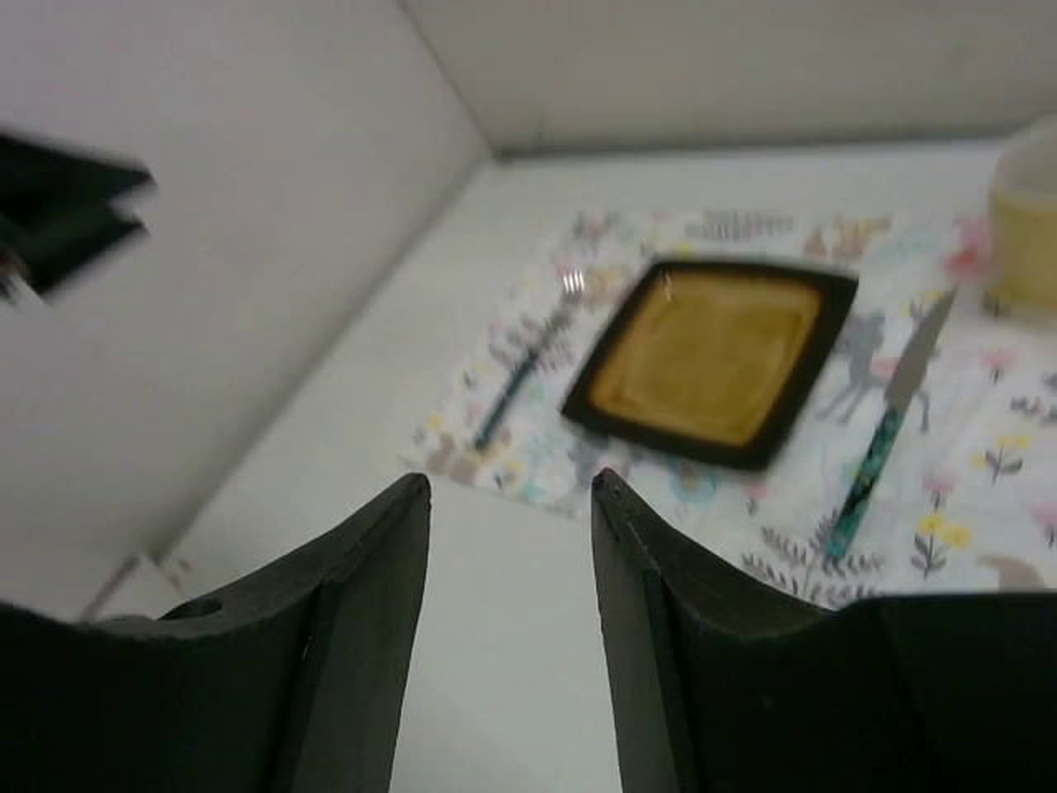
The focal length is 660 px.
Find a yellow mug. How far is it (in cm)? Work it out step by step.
Location: (1026, 172)
Edges: (1023, 131), (1023, 301)
Size in pixels = 301 - 131 = 170 px
Physical size ~ 10.9 cm
Depth = focal length * physical size / size in pixels = 660 * 10.9 / 170 = 42.3 cm
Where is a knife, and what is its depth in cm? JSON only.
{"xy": [912, 367], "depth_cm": 45.4}
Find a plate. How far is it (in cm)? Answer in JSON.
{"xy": [702, 370], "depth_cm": 53.7}
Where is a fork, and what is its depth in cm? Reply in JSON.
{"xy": [573, 284], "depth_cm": 69.2}
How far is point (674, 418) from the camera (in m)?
0.520
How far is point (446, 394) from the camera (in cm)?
68.5
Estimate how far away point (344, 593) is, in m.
0.080
